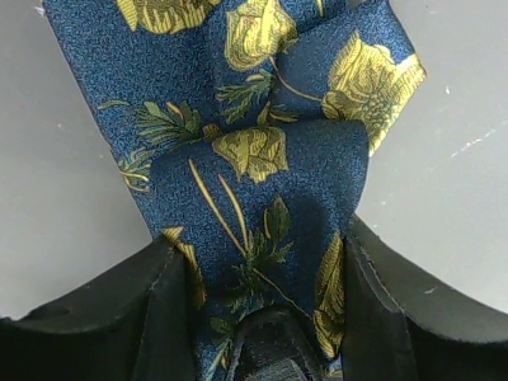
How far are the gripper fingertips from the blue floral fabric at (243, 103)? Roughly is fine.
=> 4 centimetres
